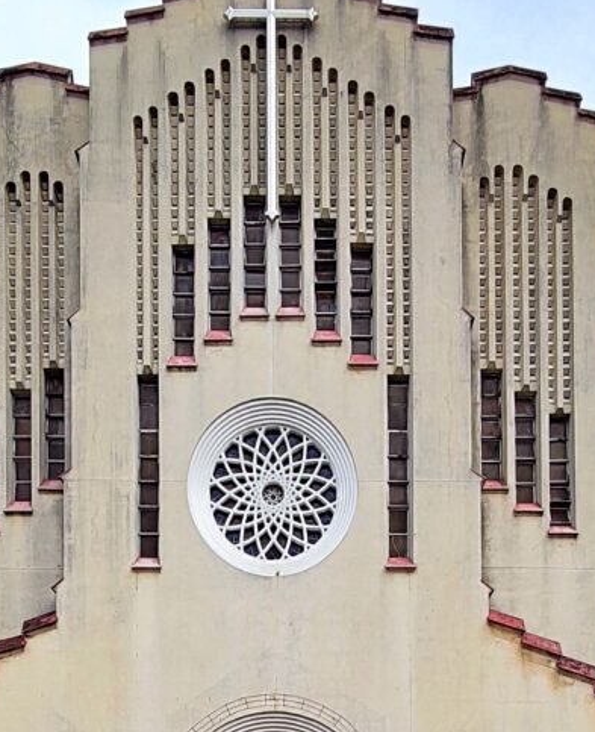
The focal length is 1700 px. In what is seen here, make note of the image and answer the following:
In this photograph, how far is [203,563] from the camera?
31.7 m

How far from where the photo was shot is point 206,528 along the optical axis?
32.1 m

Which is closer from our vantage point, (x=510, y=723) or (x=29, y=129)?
(x=510, y=723)

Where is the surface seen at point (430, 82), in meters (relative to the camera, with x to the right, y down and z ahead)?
(2.65, -5.61, 34.42)

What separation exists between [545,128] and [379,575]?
10734 mm

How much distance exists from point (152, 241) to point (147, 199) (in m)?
0.88

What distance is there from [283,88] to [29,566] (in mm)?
10839

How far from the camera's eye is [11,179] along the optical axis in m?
36.0

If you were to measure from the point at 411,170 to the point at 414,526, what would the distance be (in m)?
7.19

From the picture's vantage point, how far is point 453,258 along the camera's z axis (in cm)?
3354

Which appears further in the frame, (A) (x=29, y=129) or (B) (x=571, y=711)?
(A) (x=29, y=129)

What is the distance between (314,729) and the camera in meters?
31.0

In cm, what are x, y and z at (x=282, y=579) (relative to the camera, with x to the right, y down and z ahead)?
(-28, 398, 3161)

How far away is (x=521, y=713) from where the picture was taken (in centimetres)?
3067

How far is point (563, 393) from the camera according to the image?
3510 cm

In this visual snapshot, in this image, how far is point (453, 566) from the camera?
3161 cm

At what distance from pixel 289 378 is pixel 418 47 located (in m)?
7.32

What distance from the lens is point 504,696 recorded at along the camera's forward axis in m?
30.8

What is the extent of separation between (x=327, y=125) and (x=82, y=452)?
8185mm

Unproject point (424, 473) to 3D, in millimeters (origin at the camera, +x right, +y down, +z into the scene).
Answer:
(2415, 2041, 32319)
